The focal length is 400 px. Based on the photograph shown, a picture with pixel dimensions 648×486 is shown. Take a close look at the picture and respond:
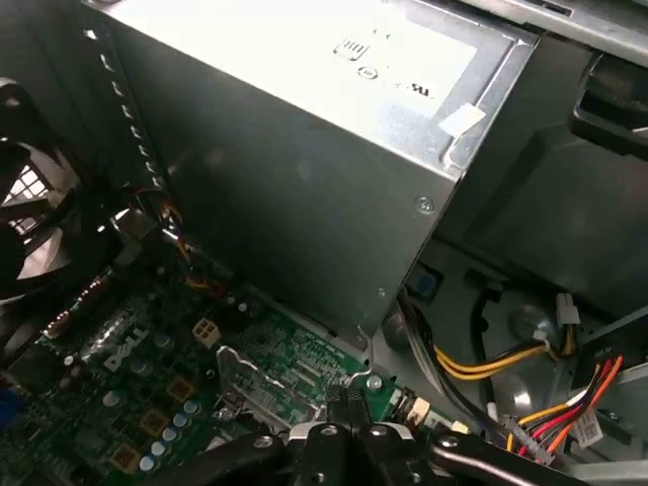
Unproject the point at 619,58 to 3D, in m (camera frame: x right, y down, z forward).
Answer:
(0.099, -0.064, 0.134)

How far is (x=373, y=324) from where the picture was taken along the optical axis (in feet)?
0.650

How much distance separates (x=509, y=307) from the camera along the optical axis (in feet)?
0.844

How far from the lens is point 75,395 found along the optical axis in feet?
0.655

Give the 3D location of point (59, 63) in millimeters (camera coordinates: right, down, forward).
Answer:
(-101, -70, 150)

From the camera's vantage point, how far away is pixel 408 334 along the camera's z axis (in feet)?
0.727

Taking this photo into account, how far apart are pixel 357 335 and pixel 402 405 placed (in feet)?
0.137

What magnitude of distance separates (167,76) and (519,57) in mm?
123

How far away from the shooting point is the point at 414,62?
0.130 m

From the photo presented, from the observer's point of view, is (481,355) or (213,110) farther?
(481,355)

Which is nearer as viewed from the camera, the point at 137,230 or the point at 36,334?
the point at 36,334

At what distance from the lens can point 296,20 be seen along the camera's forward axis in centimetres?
13.7

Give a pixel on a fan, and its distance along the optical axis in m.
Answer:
(30, 213), 0.164 m

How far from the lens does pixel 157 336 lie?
0.218 meters

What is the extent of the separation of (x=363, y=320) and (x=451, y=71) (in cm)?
11.9

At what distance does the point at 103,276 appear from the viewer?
23.0 cm

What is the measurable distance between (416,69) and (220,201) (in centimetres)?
10.8

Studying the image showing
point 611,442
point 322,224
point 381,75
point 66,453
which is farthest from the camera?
point 611,442

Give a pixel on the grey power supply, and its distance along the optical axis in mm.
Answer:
(305, 152), 130 mm

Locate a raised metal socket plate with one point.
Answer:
[248,385]
